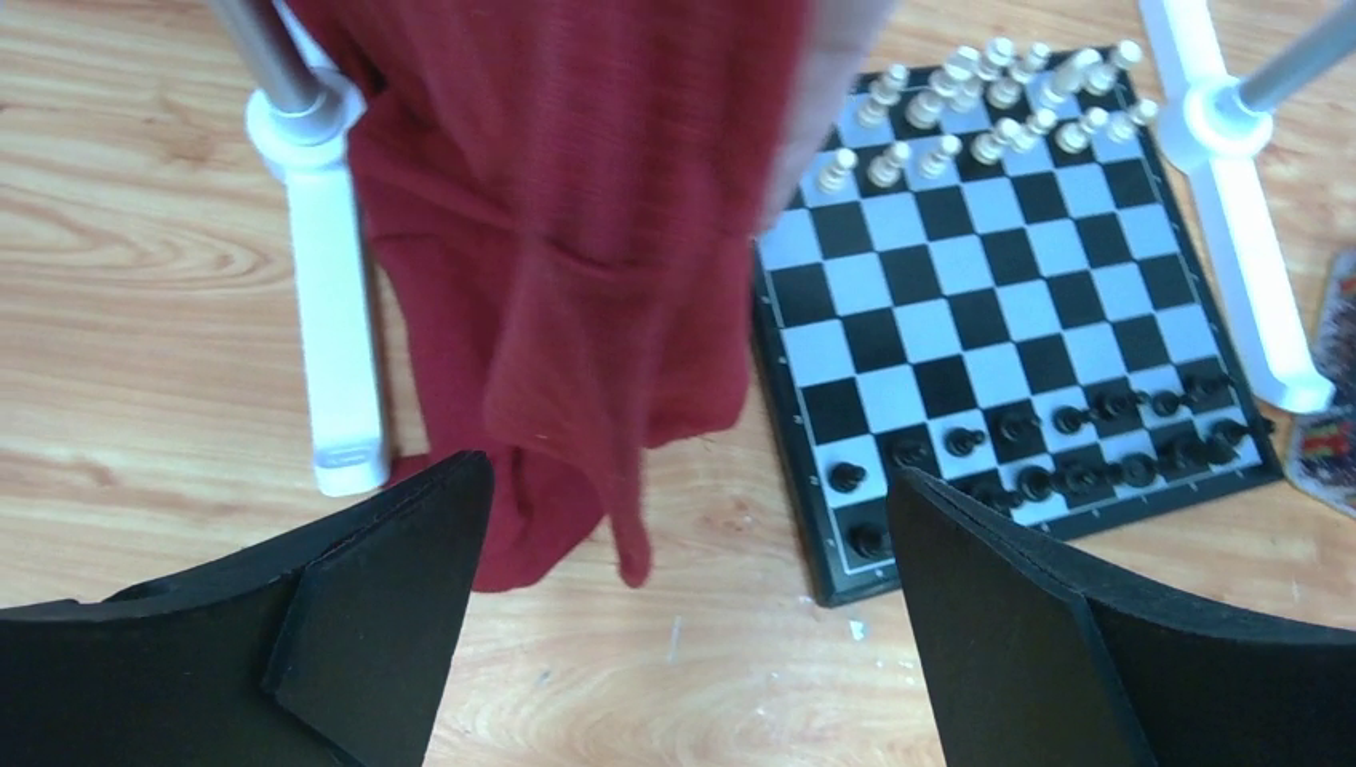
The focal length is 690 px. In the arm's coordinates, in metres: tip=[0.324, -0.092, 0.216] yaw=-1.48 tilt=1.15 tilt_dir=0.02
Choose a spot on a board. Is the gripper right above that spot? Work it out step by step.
Board: at (981, 296)
Going straight down, the gripper lands at: (632, 534)
Error right in the image ≈ 0.187 m
Error up in the image ≈ 0.134 m
Image right, in the arm's axes = (cos(yaw), sin(yaw)) = (cos(-1.48), sin(-1.48)) = (0.091, -0.996)
Image up, in the arm's axes = (-sin(yaw), cos(yaw)) = (0.996, 0.091)
Move = error right · image right + error up · image up = 0.187 · (0.091, -0.996) + 0.134 · (0.996, 0.091) = (0.150, -0.174) m
Goal = tip + move = (0.324, -0.092) + (0.150, -0.174) = (0.474, -0.266) m
Length of the move = √(0.150² + (-0.174)²) = 0.230 m
Lined up (within 0.02 m)? 0.230 ≥ 0.02, so no
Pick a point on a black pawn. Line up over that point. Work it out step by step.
Black pawn: at (845, 475)
Going straight down, the gripper lands at: (632, 534)
Error right in the image ≈ 0.103 m
Error up in the image ≈ 0.031 m
Image right, in the arm's axes = (cos(yaw), sin(yaw)) = (cos(-1.48), sin(-1.48)) = (0.091, -0.996)
Image up, in the arm's axes = (-sin(yaw), cos(yaw)) = (0.996, 0.091)
Move = error right · image right + error up · image up = 0.103 · (0.091, -0.996) + 0.031 · (0.996, 0.091) = (0.040, -0.100) m
Goal = tip + move = (0.324, -0.092) + (0.040, -0.100) = (0.364, -0.192) m
Length of the move = √(0.040² + (-0.100)²) = 0.108 m
Already lined up (within 0.02 m)? 0.108 ≥ 0.02, so no
